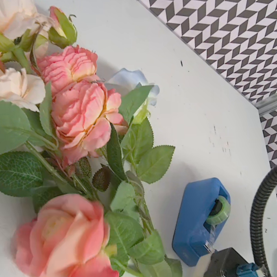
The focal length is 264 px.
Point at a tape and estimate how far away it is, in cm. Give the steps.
Position in the image: (223, 210)
Endpoints: (214, 225), (226, 199)
Apparent size = sqrt((226 - 214)^2 + (225 - 199)^2) = 29 px
Actual size: about 3.8 cm
Depth = focal length * actual size / apparent size = 264 * 3.8 / 29 = 34.6 cm
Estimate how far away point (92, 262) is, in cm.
19.7
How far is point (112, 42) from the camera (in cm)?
40.0
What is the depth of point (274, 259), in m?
0.615
